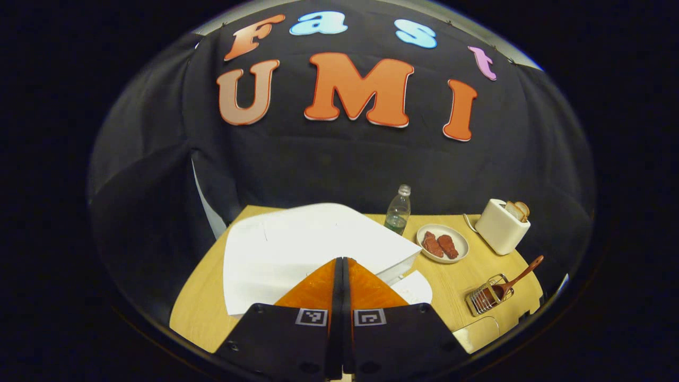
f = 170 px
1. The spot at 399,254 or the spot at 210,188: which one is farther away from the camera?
spot at 210,188
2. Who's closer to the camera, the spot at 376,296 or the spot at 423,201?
spot at 376,296
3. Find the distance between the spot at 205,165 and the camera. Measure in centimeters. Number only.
67.9
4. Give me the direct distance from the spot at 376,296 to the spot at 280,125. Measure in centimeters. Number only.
63.8
